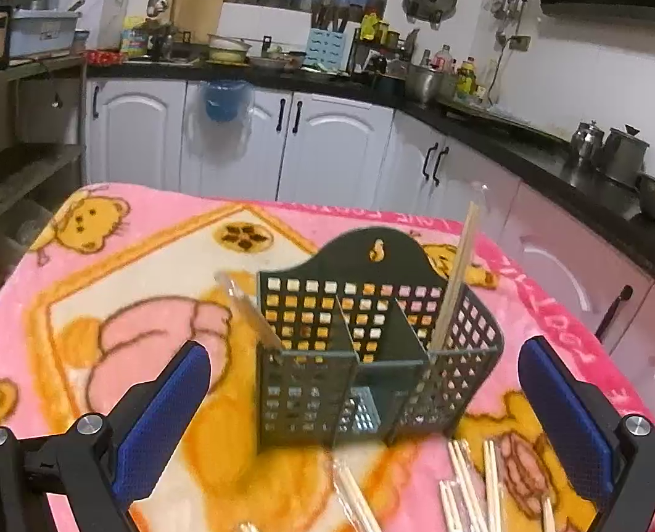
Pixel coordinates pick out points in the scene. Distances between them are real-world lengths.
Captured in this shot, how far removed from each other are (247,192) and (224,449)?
1.346 meters

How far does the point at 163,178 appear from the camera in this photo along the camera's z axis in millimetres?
1412

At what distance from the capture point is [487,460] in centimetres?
28.4

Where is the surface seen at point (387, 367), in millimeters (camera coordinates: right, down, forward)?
(39, 67, 244)

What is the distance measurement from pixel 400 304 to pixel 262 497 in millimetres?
190

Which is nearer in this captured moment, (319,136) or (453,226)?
(453,226)

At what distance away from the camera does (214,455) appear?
0.259 m

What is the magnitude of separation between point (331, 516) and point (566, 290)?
0.575 metres

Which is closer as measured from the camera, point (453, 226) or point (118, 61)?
point (453, 226)

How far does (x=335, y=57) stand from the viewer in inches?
67.40

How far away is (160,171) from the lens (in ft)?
4.561

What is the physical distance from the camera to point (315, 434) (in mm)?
277

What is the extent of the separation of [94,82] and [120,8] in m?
0.592

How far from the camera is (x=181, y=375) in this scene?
9.6 cm

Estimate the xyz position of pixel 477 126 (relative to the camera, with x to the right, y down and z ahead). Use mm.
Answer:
(432, -404, 988)

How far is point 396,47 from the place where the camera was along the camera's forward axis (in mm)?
1680

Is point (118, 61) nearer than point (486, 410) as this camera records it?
No

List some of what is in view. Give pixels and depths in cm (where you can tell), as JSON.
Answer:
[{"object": "dark green perforated utensil holder", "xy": [378, 357]}, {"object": "pink bear blanket", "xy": [113, 295], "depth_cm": 38.6}]
